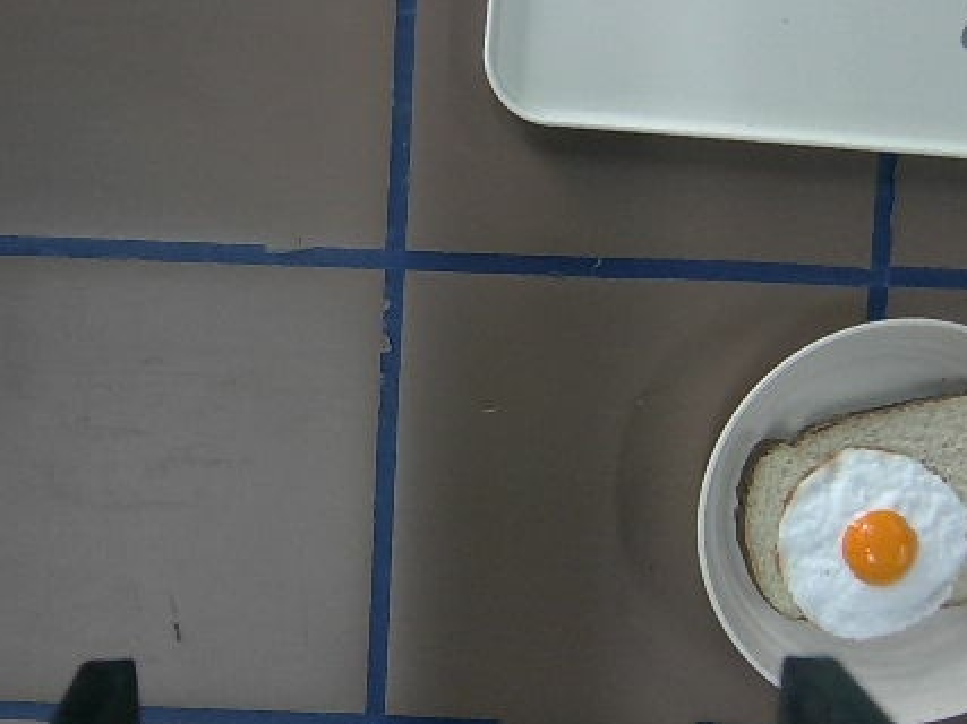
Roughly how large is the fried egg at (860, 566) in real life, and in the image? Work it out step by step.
Physical size ≈ 9.1 cm
Opposite edges: (829, 629), (914, 459)
Size in pixels = √((914 − 829)² + (629 − 459)²) = 190 px
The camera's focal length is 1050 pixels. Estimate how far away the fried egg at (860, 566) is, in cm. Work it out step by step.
Depth = focal length × physical size ÷ size in pixels = 1050 × 9.1 ÷ 190 = 50.3 cm
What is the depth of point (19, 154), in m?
0.517
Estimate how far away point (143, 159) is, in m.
0.518
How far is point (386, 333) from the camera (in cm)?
52.4
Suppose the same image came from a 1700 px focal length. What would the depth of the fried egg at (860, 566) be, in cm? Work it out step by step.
Depth = focal length × physical size ÷ size in pixels = 1700 × 9.1 ÷ 190 = 81.4 cm
